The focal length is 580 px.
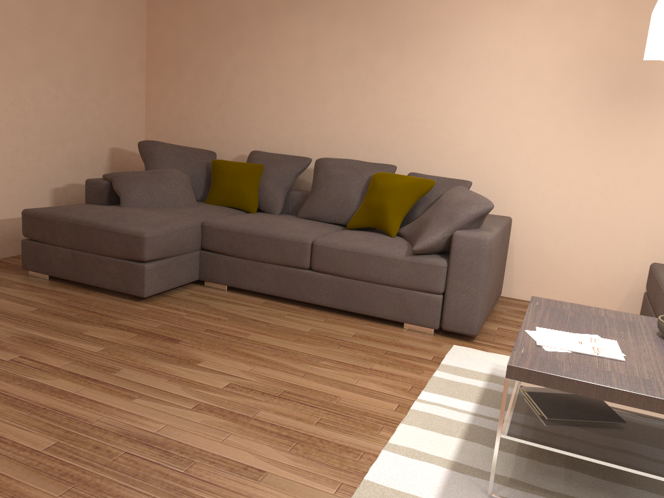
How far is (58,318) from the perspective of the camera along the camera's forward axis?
3786 mm

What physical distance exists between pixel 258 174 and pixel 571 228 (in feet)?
9.29

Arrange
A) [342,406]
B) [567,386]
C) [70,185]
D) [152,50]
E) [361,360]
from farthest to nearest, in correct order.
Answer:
[152,50] → [70,185] → [361,360] → [342,406] → [567,386]

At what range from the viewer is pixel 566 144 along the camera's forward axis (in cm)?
483

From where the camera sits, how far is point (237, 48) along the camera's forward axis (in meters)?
5.91

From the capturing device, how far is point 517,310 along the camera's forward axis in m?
4.82

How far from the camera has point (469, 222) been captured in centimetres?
391

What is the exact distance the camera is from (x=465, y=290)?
389 cm

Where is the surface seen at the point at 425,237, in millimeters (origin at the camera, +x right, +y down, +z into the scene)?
(645, -83, 3959)

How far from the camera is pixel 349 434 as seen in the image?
2.64m

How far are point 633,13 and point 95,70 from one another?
490cm

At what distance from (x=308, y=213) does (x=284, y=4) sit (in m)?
2.16

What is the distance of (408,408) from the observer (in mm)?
2944

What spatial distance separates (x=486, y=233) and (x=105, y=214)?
285 cm

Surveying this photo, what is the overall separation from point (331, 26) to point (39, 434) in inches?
172

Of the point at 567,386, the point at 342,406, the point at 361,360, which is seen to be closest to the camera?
the point at 567,386

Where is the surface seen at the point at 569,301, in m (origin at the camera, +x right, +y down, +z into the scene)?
(2.07, 0.45, 5.01)

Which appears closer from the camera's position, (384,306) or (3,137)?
(384,306)

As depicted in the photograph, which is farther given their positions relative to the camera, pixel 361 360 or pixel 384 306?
pixel 384 306

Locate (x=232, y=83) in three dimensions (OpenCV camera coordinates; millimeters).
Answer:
(-1039, -1722, 6000)

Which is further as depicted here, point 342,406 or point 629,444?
point 342,406

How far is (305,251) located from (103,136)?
299 centimetres

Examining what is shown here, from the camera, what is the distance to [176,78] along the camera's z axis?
626 centimetres
